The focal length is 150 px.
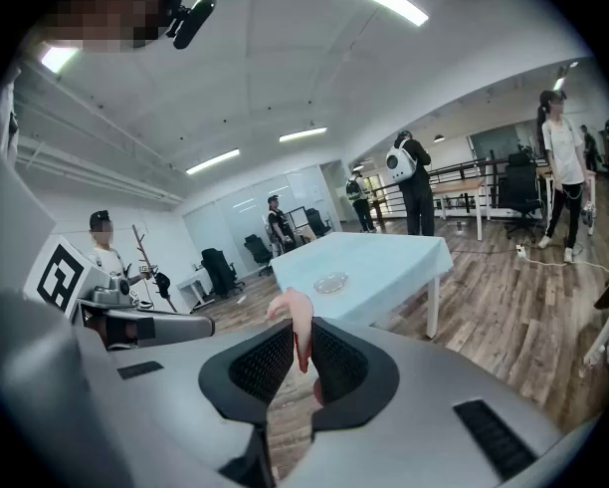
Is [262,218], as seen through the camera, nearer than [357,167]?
Yes

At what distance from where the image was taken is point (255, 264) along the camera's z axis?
405.3cm

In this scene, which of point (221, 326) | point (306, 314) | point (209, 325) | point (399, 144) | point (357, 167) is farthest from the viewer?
point (357, 167)

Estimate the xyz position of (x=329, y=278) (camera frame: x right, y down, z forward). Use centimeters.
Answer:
(11.8, 16.1, 68.5)

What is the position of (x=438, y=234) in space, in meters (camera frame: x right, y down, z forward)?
(2.260, -0.158, 2.031)

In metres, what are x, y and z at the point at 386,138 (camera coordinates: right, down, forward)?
(1.984, -2.557, 2.930)

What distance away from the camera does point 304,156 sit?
419.5 centimetres

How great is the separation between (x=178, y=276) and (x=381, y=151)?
6318mm

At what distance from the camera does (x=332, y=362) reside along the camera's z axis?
7.7 centimetres

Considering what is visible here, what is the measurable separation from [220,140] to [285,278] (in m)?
3.922

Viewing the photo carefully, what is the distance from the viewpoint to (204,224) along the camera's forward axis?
3650 millimetres

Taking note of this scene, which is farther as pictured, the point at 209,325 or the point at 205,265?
the point at 205,265

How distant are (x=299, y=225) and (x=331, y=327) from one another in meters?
3.358

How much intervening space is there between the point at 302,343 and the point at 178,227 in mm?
4647

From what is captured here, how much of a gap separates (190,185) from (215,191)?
2.492 ft

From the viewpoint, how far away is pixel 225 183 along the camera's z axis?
367.5 cm

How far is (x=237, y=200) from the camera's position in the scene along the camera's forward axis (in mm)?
3820

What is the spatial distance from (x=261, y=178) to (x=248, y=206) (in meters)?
0.863

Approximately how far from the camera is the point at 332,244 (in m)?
1.254

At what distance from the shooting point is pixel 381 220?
3916mm

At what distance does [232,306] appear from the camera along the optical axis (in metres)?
2.549

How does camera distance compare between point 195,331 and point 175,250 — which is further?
point 175,250

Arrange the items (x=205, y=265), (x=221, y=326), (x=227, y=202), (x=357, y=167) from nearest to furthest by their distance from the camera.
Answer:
(x=221, y=326)
(x=205, y=265)
(x=227, y=202)
(x=357, y=167)
